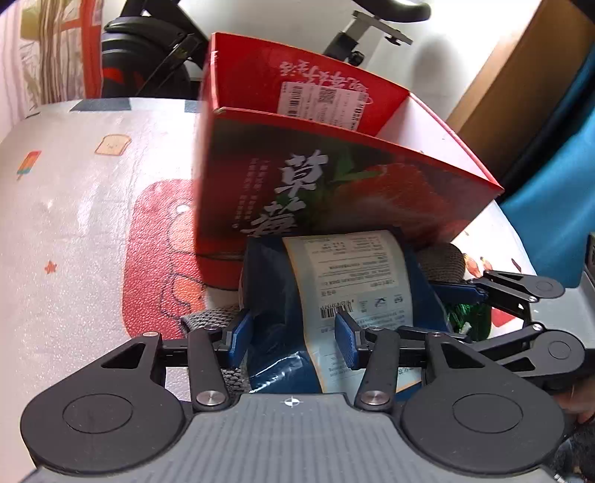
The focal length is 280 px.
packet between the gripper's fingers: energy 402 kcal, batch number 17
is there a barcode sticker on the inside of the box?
yes, there's a white sticker with a barcode inside it.
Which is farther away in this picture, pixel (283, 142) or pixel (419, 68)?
Pixel (419, 68)
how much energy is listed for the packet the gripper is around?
402 kcal
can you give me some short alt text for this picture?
a robot gripper reaches toward a shiny dark packet on a table, with an open cardboard box behind it.
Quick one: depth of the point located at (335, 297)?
About 17.6cm
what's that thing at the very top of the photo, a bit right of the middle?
an exercise bike seat
